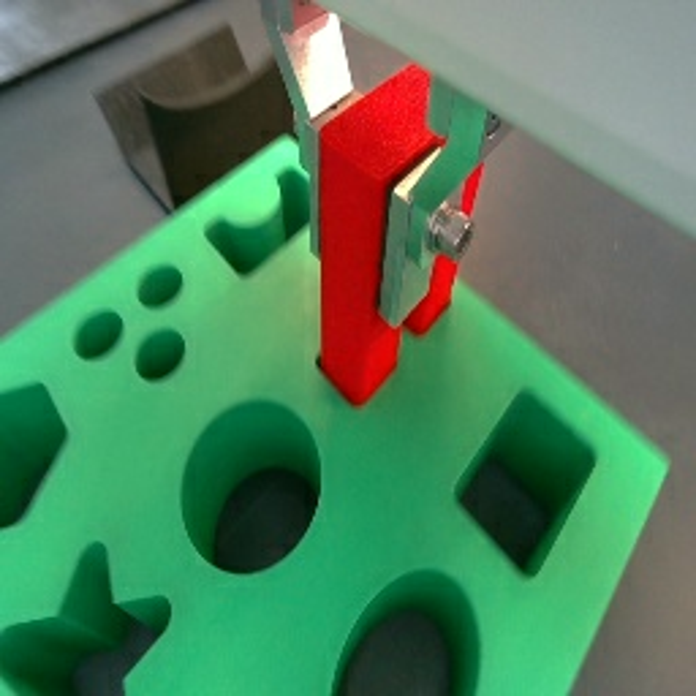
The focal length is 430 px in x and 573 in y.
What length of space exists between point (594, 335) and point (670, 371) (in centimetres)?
4.3

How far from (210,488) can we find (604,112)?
17.3 centimetres

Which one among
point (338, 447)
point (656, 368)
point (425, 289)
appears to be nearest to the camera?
point (425, 289)

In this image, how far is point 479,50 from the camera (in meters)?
0.07

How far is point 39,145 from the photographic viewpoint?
34.3 centimetres

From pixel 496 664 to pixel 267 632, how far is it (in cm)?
7.3

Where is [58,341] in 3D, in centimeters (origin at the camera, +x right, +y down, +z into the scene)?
(-12.7, -0.3, 19.0)

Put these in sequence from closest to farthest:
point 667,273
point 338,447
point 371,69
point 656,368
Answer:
point 338,447 → point 656,368 → point 667,273 → point 371,69

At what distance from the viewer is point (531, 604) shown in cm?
14.1

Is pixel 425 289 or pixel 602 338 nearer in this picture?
pixel 425 289

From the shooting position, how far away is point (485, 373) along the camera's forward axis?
18.3 centimetres

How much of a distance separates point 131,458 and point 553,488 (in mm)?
182

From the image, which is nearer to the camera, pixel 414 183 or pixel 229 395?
pixel 414 183

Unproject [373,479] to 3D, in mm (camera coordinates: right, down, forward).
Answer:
(13, 37, 161)

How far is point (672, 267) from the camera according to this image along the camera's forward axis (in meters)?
0.28

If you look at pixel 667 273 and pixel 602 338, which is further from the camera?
pixel 667 273

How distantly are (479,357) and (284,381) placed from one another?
0.09m

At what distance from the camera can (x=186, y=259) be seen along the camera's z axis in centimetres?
21.4

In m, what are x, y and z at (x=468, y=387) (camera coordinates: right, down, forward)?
(0.055, 0.012, 0.180)

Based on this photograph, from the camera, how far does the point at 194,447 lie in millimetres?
168

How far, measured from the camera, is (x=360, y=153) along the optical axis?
0.12 metres

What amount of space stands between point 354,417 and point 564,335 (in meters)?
0.16

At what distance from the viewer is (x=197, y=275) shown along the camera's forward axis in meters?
0.21
